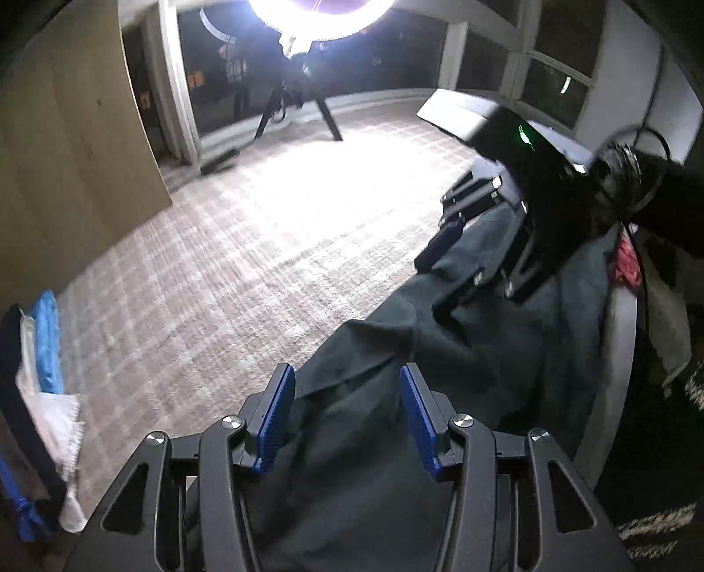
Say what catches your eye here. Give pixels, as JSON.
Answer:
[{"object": "dark grey garment", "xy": [462, 352]}]

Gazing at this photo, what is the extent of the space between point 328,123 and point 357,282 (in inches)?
13.22

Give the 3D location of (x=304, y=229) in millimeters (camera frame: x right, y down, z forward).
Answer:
(-51, -77, 304)

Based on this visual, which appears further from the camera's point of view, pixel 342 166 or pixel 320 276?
pixel 342 166

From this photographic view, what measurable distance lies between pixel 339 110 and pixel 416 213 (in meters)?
0.416

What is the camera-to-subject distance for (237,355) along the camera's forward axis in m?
0.219

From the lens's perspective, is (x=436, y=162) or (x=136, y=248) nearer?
(x=136, y=248)

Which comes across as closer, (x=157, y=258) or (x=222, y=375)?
(x=222, y=375)

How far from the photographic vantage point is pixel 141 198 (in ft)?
0.938

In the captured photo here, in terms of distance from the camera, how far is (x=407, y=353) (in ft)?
0.637

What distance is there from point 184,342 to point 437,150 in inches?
19.95

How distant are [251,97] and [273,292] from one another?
1.471 ft

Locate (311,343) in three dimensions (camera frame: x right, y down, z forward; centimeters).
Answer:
(-3.2, 4.1, 22.9)

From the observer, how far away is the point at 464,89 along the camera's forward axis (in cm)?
79.8

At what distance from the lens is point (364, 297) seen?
0.841ft

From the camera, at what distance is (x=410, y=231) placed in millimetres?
309

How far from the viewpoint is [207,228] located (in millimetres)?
304

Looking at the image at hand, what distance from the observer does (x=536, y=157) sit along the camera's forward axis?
0.328 ft
